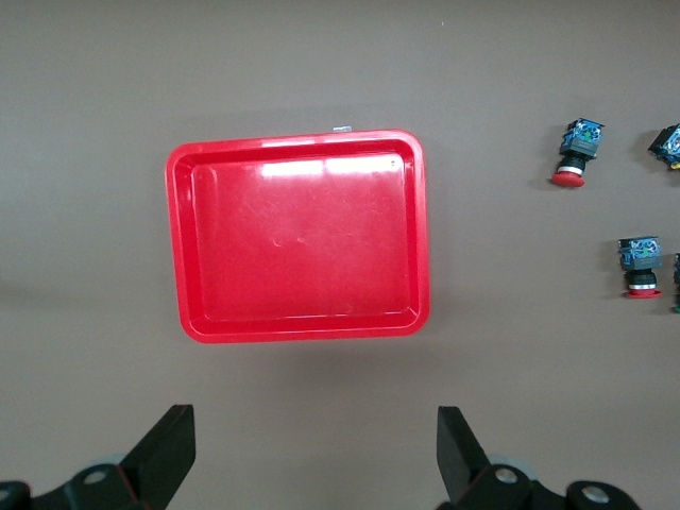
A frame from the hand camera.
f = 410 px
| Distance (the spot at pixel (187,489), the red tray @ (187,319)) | 0.283 m |
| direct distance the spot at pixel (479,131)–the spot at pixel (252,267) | 0.357 m |
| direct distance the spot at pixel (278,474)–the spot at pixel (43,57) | 0.681 m |
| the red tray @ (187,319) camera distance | 0.564 m |
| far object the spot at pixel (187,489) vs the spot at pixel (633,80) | the spot at pixel (187,489) |
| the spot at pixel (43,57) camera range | 0.560 m |
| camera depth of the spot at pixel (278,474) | 0.619 m |
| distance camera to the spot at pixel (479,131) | 0.537 m |
